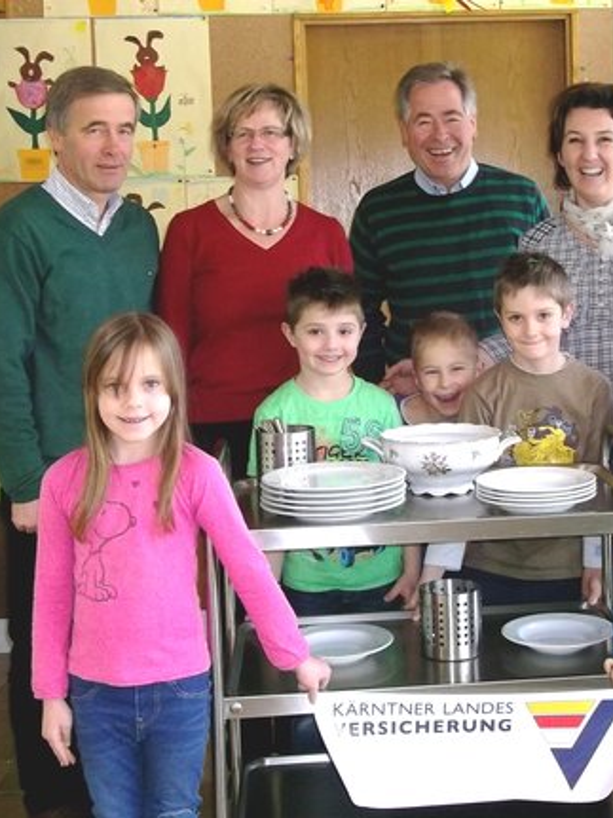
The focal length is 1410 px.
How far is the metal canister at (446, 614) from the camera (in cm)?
263.7
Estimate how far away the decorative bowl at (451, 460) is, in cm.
256.1
